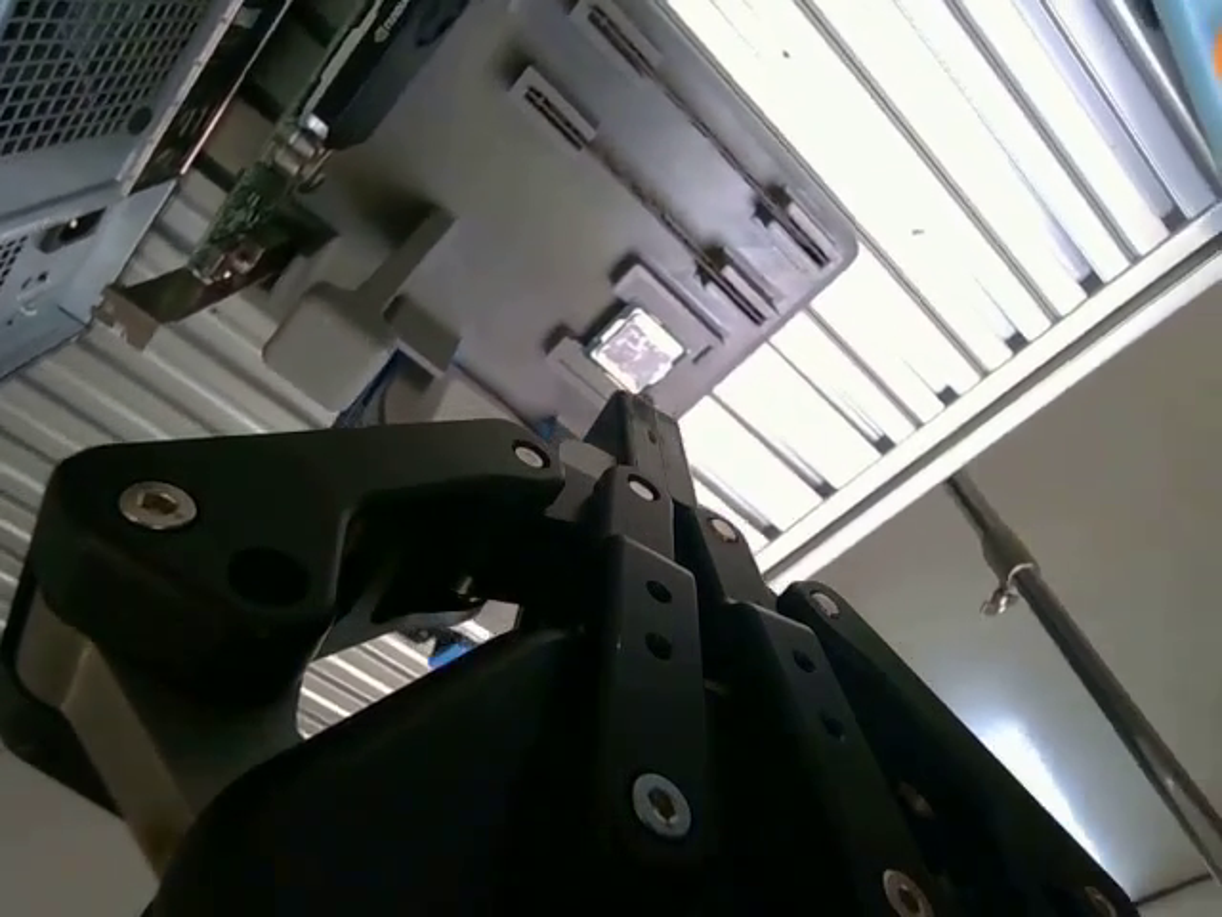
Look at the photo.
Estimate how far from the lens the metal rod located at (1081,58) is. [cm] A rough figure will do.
30 centimeters
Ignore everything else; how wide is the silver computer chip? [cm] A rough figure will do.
4 centimeters
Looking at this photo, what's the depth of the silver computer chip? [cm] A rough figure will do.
35 centimeters
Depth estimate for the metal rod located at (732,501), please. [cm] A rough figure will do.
42 centimeters
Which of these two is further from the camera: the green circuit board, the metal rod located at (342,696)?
The metal rod
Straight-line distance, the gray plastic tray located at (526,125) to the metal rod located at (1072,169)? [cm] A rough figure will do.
24 centimeters
